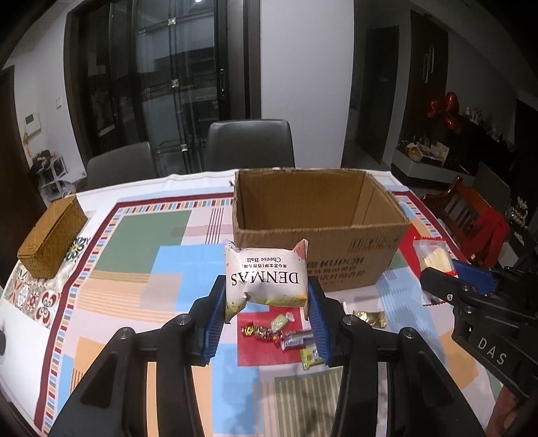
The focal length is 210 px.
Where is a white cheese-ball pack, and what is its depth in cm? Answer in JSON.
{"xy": [266, 277], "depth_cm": 9.8}
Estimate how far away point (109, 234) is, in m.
0.430
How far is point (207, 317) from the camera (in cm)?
7.8
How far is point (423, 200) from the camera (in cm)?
64.7
